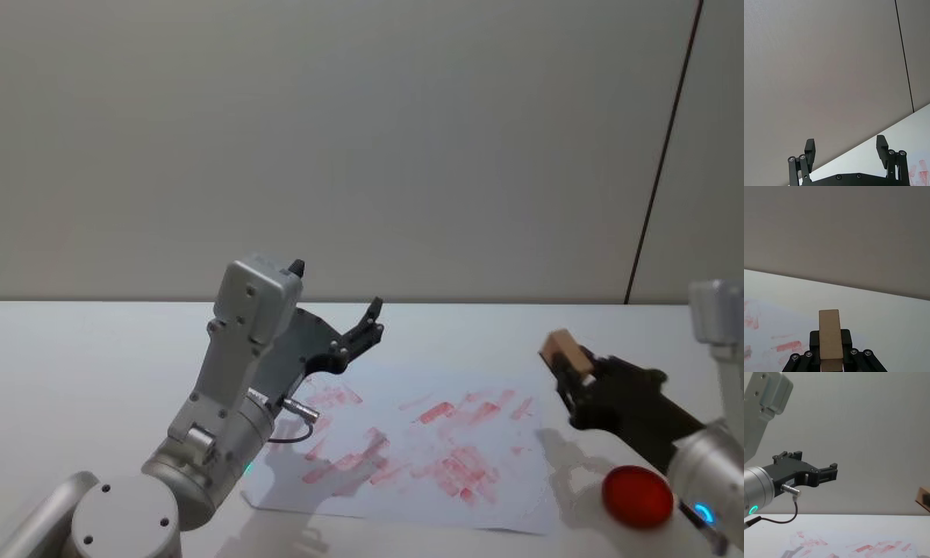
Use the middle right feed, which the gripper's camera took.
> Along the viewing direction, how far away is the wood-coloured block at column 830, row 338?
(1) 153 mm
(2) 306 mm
1
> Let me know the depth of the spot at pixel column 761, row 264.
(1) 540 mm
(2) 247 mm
1
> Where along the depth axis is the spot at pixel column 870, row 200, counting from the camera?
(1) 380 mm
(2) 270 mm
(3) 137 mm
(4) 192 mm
1
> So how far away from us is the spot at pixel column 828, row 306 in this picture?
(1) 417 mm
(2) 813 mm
1
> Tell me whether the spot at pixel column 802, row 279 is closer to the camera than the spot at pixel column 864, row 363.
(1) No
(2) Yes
1
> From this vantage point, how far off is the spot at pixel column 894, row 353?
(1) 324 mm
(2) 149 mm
1
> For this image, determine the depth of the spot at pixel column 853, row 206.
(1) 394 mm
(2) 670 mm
1
